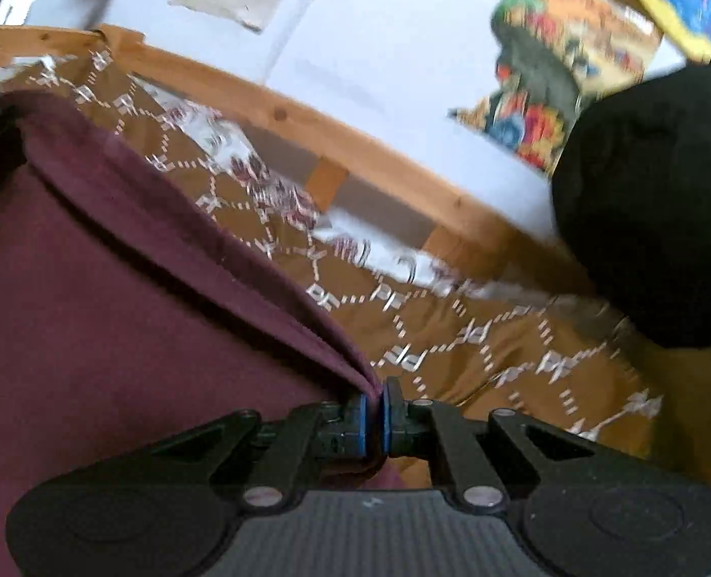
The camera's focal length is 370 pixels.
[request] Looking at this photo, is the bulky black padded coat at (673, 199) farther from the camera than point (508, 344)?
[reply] No.
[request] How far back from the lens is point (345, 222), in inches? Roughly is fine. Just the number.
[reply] 22
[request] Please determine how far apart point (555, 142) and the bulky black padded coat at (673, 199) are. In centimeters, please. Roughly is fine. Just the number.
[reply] 34
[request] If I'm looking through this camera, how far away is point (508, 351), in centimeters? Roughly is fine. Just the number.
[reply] 33
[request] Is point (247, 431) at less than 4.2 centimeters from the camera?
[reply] No.
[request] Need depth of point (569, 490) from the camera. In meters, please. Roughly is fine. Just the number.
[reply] 0.05
